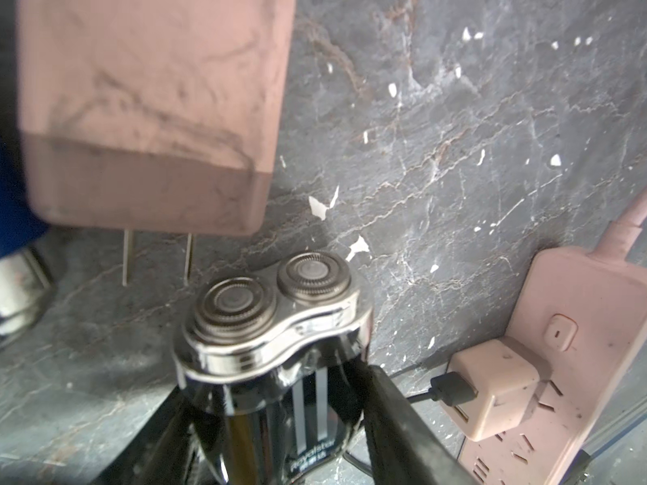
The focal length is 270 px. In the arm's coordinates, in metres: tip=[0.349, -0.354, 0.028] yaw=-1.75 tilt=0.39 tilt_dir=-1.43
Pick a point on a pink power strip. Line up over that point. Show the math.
Pink power strip: at (590, 305)
Going straight down, the gripper lands at: (283, 385)
Error right in the image ≈ 0.152 m
Error up in the image ≈ 0.002 m
Image right, in the arm's axes = (cos(yaw), sin(yaw)) = (cos(-1.75), sin(-1.75)) = (-0.178, -0.984)
Image up, in the arm's axes = (-sin(yaw), cos(yaw)) = (0.984, -0.178)
Move = error right · image right + error up · image up = 0.152 · (-0.178, -0.984) + 0.002 · (0.984, -0.178) = (-0.025, -0.150) m
New position = tip + move = (0.349, -0.354) + (-0.025, -0.150) = (0.324, -0.504) m
Distance to move = √((-0.025)² + (-0.150)²) = 0.152 m
Lined up before the move (within 0.02 m)? 0.152 ≥ 0.02, so no
